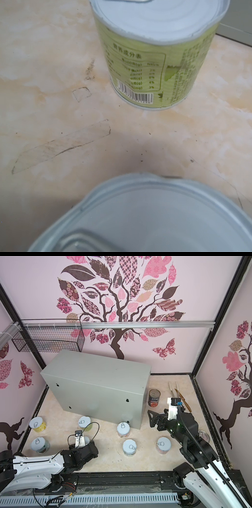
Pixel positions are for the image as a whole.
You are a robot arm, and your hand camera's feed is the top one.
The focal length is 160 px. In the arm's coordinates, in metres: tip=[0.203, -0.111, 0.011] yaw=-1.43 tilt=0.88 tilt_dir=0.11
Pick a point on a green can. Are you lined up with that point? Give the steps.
Green can: pixel (155, 51)
Going straight down, the gripper lands at: (147, 219)
Error right in the image ≈ 0.003 m
Error up in the image ≈ 0.071 m
Image right, in the arm's axes = (cos(yaw), sin(yaw)) = (cos(-1.43), sin(-1.43)) = (0.140, -0.990)
Image up, in the arm's axes = (-sin(yaw), cos(yaw)) = (0.990, 0.140)
Move = error right × image right + error up × image up = 0.003 × (0.140, -0.990) + 0.071 × (0.990, 0.140) = (0.071, 0.007) m
New position = tip + move = (0.203, -0.111) + (0.071, 0.007) = (0.274, -0.104) m
Distance to move = √(0.071² + 0.007²) = 0.071 m
Lined up (within 0.02 m)? 0.071 ≥ 0.02, so no
